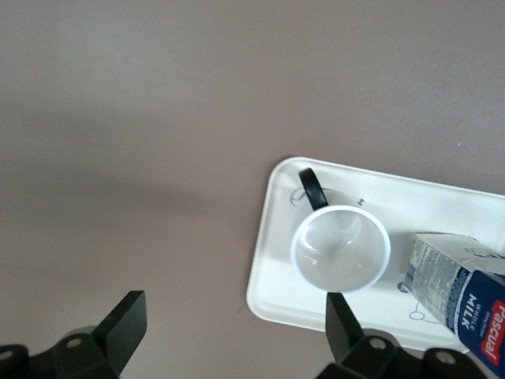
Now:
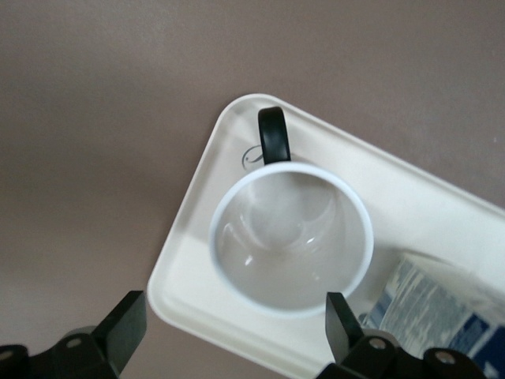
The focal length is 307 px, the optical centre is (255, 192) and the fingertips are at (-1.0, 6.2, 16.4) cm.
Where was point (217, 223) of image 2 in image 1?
[295, 251]
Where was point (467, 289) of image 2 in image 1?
[460, 251]
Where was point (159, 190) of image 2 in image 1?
[240, 233]
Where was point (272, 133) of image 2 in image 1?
[312, 188]
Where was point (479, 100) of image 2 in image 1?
[440, 122]
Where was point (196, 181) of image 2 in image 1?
[265, 222]
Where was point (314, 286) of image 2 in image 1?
[360, 271]
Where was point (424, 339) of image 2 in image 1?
[438, 289]
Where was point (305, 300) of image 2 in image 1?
[357, 282]
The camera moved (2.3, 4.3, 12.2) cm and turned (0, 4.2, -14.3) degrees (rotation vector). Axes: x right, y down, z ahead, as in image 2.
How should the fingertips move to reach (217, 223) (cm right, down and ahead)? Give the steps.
In image 1: (295, 251)
Lens distortion: small
Without the rotation = (295, 251) rotated by (0, -4.2, 14.3) degrees = (257, 256)
Shift in x = 257 − 217 = 40 px
Pixels from centre = 257 − 255 = 2 px
Depth = (focal length × move right − pixels from centre × move ahead) ÷ shift = (307 × 2.3 − 2 × 12.2) ÷ 40 = (706.1 − 24.4) ÷ 40 = 681.7 ÷ 40 = 17.0 cm
Right of the camera = (x − centre x) × depth ÷ focal length = (217 − 255) × 17.0 ÷ 307 = -2.1 cm
Down from the camera = (y − centre y) × depth ÷ focal length = (223 − 192) × 17.0 ÷ 307 = 1.7 cm
Offset = (right, down, depth) − fingertips = (-2.1, 1.7, 17.0) − (-1.0, 6.2, 16.4) = (-1.1, -4.5, 0.6) cm
Between the fingers? no
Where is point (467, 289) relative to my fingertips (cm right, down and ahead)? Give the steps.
In image 1: (460, 251)
Lens distortion: small
Without the rotation = (460, 251) rotated by (0, -4.2, 14.3) degrees = (409, 293)
Shift in x = 409 − 467 = -58 px
Pixels from centre = 409 − 255 = 154 px
Depth = (focal length × move right − pixels from centre × move ahead) ÷ shift = (307 × 2.3 − 154 × 12.2) ÷ (-58) = (706.1 − 1878.8) ÷ (-58) = -1172.7 ÷ (-58) = 20.2 cm
Right of the camera ≈ 14.2 cm
Down from the camera ≈ 6.4 cm
Offset = (right, down, depth) − fingertips = (14.2, 6.4, 20.2) − (-1.0, 6.2, 16.4) = (15.2, 0.2, 3.8) cm
Between the fingers? no
